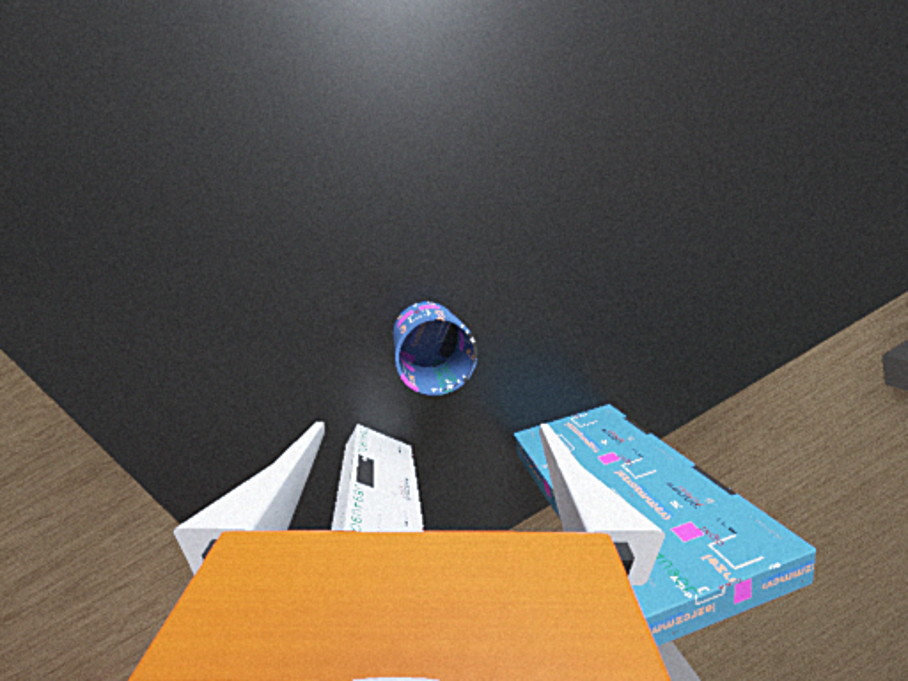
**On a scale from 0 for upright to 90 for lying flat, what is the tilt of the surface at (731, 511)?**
0°

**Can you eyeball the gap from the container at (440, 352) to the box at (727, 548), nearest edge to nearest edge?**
9.5 centimetres

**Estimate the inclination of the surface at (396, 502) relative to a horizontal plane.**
90°

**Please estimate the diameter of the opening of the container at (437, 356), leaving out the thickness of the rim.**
4.8 centimetres

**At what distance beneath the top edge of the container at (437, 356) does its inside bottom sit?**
5.1 centimetres

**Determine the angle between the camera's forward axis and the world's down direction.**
18°

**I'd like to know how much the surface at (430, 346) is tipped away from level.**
0°

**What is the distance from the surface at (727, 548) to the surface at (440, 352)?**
20.4 centimetres

